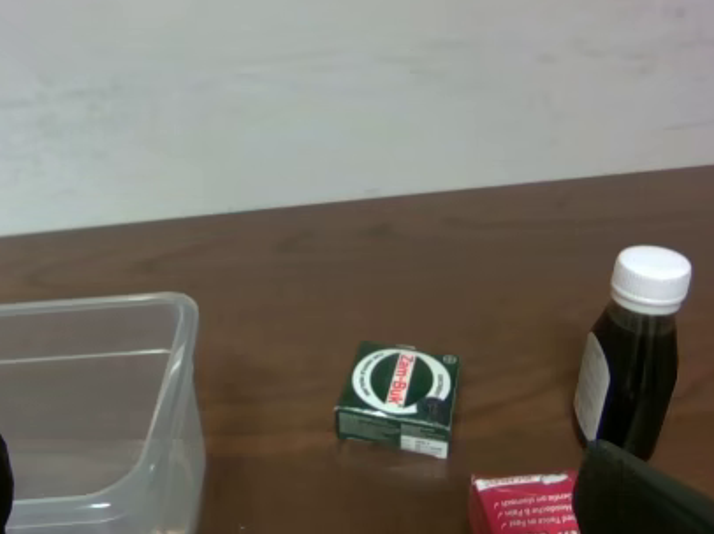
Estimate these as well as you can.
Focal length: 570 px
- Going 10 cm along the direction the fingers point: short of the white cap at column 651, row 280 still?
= Yes
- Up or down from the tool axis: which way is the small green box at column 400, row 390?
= down
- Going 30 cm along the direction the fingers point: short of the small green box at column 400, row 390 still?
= No
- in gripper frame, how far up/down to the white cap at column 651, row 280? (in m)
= down 0.034
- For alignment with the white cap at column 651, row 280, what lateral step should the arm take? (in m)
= right 0.156
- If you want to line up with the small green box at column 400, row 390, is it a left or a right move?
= right
